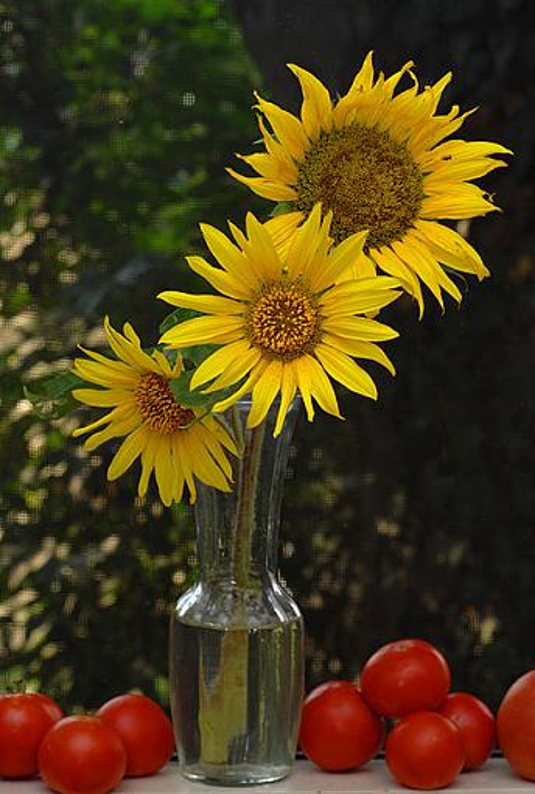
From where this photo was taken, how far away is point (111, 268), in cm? 157.7 centimeters
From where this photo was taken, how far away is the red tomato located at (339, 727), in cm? 148.1 centimeters
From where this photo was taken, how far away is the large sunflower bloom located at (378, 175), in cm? 129.7 centimeters
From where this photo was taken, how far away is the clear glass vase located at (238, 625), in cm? 141.9 centimeters
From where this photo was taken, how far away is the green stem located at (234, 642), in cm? 141.7 centimeters
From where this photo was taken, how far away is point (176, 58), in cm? 157.6 centimeters
